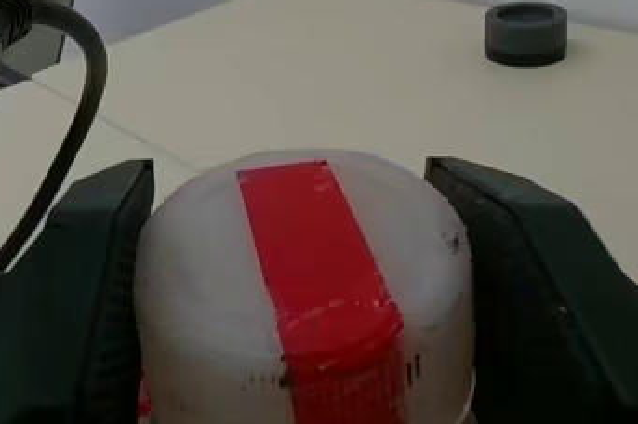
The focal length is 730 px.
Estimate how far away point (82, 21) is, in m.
0.17
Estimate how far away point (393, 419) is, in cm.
7.2
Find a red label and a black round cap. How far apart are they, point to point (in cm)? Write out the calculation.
Red label: at (339, 318), depth ≈ 7.0 cm
Black round cap: at (525, 30), depth ≈ 55.8 cm
Gap in the image plane ≈ 23.8 cm
Depth gap = 55.8 - 7.0 = 48.8 cm
Straight-line distance = sqrt(gap in the image plane^2 + depth gap^2) = sqrt(23.8^2 + 48.8^2) = 54.3 cm
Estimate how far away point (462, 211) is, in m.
0.09
